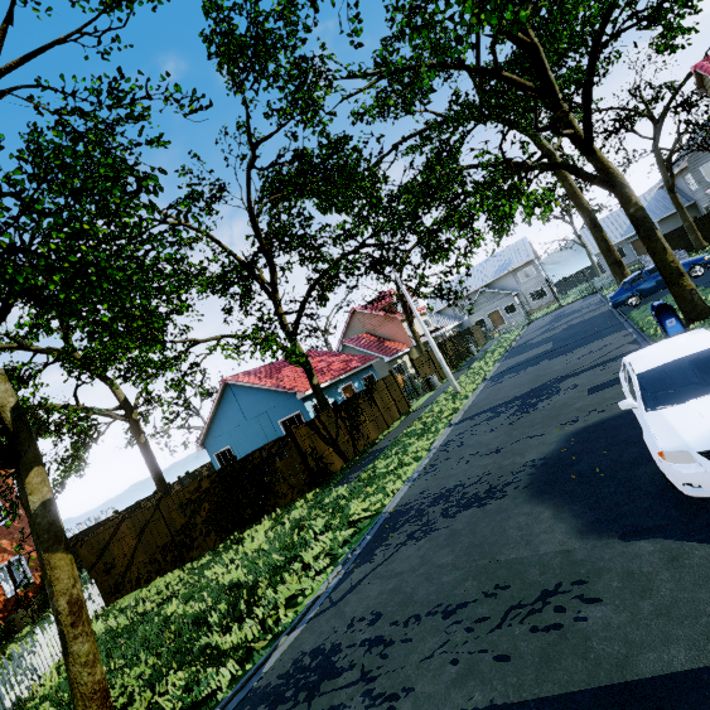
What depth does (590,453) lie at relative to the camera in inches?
309

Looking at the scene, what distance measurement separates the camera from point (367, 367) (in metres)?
32.1

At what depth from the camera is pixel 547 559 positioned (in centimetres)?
550

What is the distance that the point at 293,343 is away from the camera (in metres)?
13.9

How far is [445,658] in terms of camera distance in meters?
4.69

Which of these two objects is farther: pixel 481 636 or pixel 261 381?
pixel 261 381

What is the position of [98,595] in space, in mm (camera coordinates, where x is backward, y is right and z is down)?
(-13522, -8613, 8078)

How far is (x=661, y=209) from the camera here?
3859 centimetres

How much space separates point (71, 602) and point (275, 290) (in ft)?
48.3

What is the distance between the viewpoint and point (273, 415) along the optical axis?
25560mm

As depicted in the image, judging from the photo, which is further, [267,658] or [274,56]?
[274,56]

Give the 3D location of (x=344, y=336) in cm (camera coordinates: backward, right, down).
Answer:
(-4283, -112, -205)

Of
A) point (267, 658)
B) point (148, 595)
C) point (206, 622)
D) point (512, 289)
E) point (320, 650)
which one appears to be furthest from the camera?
point (512, 289)

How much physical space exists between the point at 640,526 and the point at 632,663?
2.08 metres

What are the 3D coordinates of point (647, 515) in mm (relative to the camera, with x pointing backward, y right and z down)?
(-5394, 3802, 2079)

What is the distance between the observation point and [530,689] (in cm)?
386

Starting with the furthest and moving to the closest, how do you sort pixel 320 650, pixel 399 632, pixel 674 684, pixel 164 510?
1. pixel 164 510
2. pixel 320 650
3. pixel 399 632
4. pixel 674 684

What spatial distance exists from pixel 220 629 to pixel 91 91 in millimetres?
10643

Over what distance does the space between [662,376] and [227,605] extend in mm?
9439

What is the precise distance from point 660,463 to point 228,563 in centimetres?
1046

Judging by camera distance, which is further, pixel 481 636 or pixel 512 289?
pixel 512 289

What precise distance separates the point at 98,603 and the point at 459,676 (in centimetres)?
1401

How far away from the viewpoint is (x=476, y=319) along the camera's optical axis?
5288 centimetres
